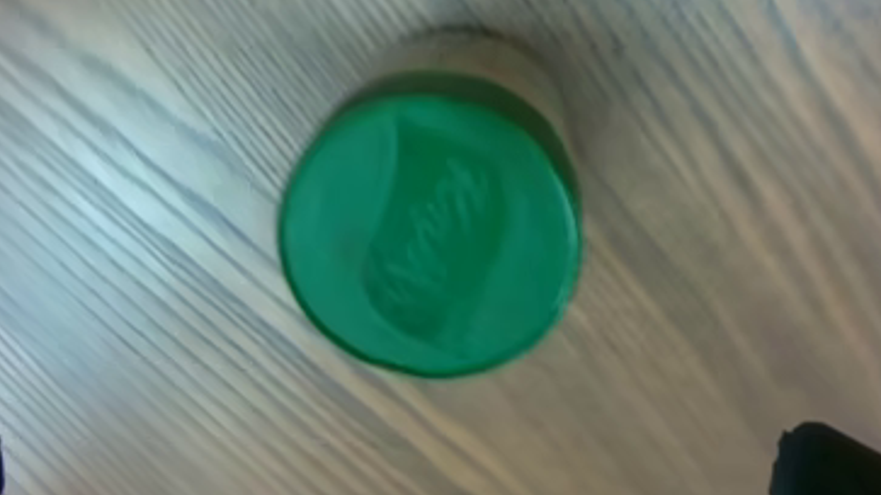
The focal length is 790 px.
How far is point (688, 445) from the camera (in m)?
0.269
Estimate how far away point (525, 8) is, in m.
0.232
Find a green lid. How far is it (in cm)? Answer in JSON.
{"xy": [433, 200], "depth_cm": 16.2}
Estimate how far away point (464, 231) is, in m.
0.163
